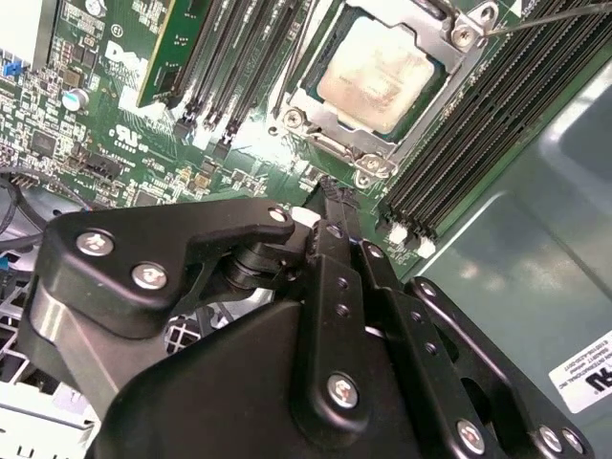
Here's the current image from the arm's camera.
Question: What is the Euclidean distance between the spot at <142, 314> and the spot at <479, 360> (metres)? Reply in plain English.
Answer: Straight-line distance, the spot at <142, 314> to the spot at <479, 360>: 0.084 metres.

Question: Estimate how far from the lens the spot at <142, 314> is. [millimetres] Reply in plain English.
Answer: The camera is separated from the spot at <142, 314> by 65 millimetres.

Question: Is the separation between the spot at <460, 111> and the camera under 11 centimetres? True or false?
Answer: False

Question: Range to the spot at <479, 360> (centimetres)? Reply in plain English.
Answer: The spot at <479, 360> is at a depth of 9.9 centimetres.

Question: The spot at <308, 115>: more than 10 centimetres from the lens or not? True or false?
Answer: True

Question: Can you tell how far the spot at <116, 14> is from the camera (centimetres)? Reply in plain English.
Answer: The estimated depth of the spot at <116, 14> from the camera is 16.4 centimetres.

